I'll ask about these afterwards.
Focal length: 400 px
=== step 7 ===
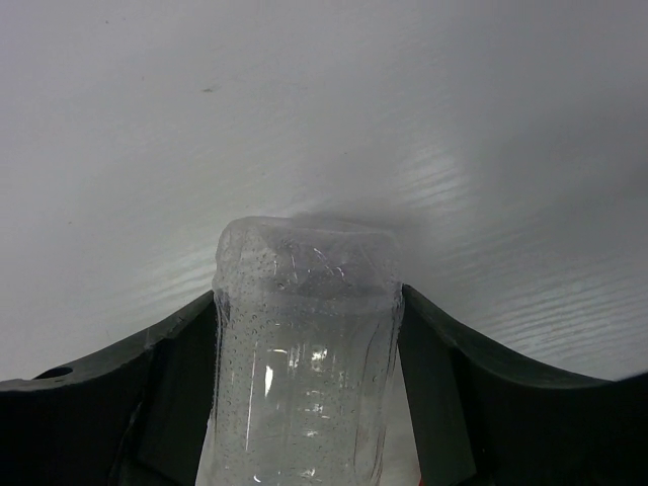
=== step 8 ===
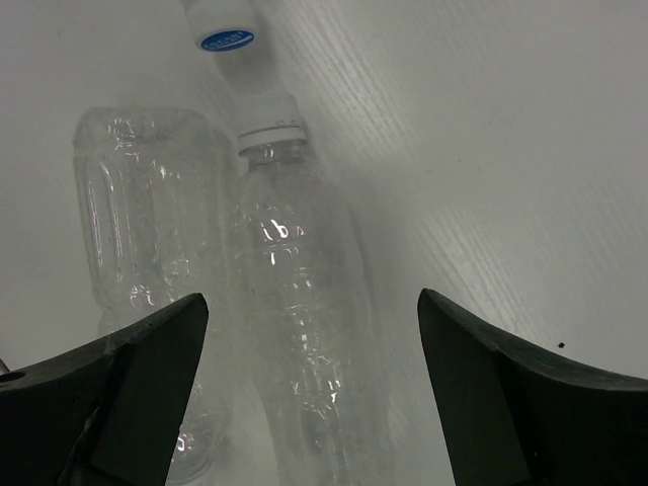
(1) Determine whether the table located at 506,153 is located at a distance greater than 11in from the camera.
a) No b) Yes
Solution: a)
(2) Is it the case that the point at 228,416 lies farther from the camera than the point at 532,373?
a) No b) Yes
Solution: b)
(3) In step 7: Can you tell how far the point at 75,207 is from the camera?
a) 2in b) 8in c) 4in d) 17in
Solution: b)
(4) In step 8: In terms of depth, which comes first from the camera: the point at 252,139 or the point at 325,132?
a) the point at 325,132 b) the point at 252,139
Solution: b)
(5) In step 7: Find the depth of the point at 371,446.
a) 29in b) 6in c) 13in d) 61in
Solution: b)
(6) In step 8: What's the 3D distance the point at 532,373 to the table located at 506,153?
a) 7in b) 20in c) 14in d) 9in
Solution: a)
